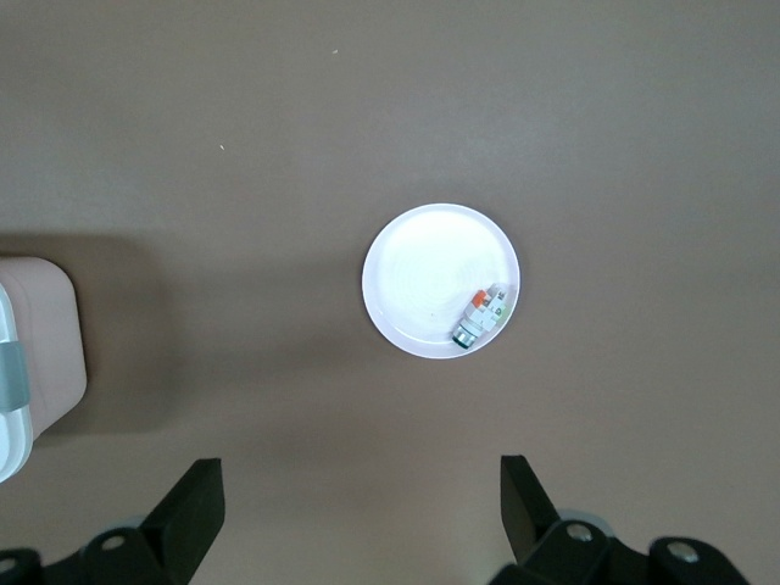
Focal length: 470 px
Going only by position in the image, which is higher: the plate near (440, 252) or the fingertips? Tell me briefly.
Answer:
The plate near (440, 252) is higher in the image.
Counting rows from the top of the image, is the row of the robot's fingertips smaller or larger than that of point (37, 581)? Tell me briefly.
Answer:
The row number is smaller for the robot's fingertips.
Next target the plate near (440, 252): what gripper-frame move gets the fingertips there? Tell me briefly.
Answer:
Roughly 7.2 centimetres right, 6.2 centimetres up and 40.8 centimetres forward.
